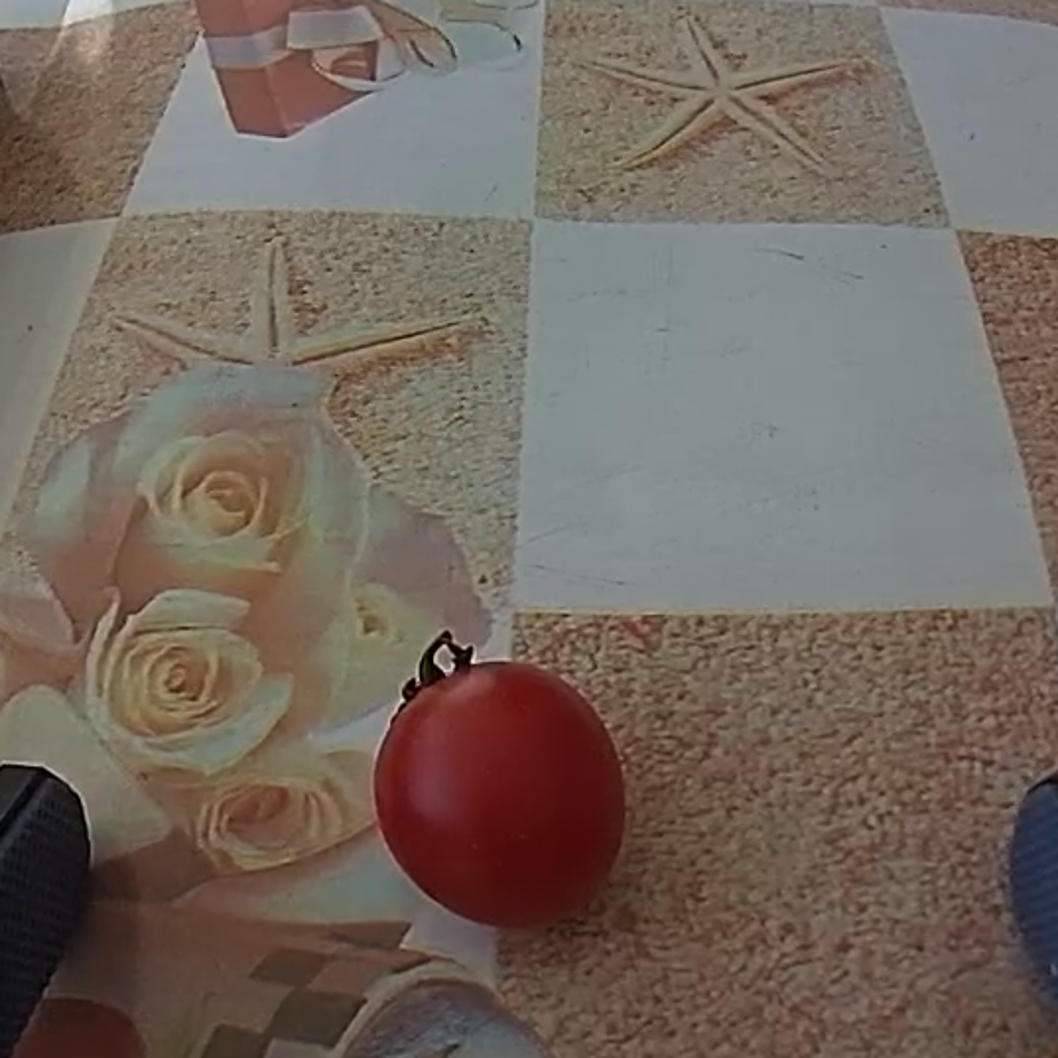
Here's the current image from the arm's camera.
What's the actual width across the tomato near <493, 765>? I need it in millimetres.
23 millimetres.

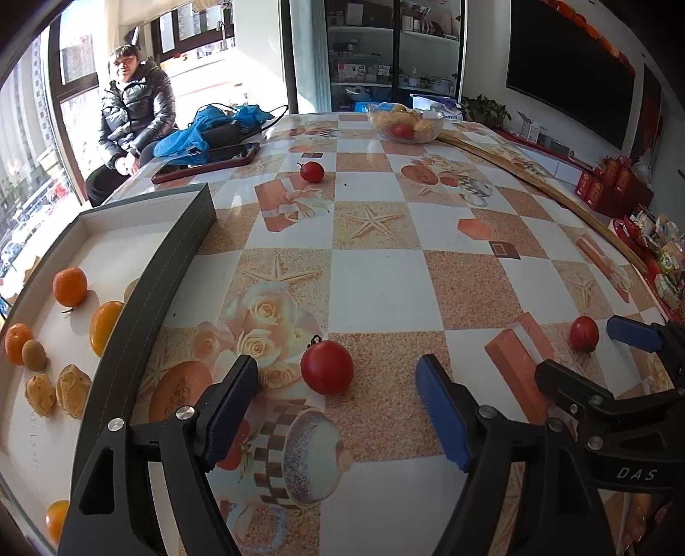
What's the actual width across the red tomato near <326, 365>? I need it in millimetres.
22 millimetres.

